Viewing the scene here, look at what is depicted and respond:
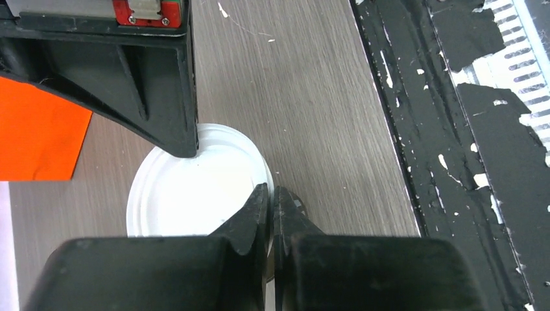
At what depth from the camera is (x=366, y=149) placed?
0.288 m

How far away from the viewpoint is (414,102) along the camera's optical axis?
0.272 m

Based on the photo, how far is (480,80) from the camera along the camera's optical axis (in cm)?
25.0

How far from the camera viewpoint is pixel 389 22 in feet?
0.934

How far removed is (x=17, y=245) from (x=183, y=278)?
0.713 metres

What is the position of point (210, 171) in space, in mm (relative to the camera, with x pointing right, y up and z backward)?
(-37, -8, -163)

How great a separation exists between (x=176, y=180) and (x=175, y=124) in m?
0.040

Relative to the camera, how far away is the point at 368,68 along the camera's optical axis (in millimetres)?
292

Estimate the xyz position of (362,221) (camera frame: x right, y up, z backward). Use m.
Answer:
(0.090, -0.065, -0.286)

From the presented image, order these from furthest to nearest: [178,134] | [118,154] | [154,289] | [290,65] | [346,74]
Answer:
[118,154], [290,65], [346,74], [178,134], [154,289]

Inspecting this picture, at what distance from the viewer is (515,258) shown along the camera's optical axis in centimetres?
23.4

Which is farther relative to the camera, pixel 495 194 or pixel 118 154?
pixel 118 154

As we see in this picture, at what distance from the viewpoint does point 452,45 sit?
25.9 centimetres

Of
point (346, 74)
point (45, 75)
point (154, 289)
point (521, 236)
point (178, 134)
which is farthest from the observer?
point (346, 74)

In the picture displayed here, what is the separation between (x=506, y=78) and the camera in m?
0.242

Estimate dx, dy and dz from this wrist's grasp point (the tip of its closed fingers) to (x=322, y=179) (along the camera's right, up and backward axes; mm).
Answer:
(54, -7, -156)

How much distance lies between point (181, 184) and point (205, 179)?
1.5 centimetres

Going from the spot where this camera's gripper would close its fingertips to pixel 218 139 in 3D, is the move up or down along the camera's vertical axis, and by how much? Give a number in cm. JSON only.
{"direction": "up", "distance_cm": 2.8}

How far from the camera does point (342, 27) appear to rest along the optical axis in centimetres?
30.5

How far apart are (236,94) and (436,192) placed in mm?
247

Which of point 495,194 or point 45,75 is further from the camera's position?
point 495,194

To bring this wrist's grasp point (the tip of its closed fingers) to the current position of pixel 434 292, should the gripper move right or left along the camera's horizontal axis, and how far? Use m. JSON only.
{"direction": "right", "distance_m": 0.020}

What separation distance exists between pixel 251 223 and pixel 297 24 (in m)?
0.297

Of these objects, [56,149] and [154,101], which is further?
[56,149]

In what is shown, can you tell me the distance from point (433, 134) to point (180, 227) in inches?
9.34

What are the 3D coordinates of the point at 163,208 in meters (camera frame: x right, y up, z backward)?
(-0.066, -0.030, -0.166)

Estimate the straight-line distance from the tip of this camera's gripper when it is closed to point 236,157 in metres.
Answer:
0.028
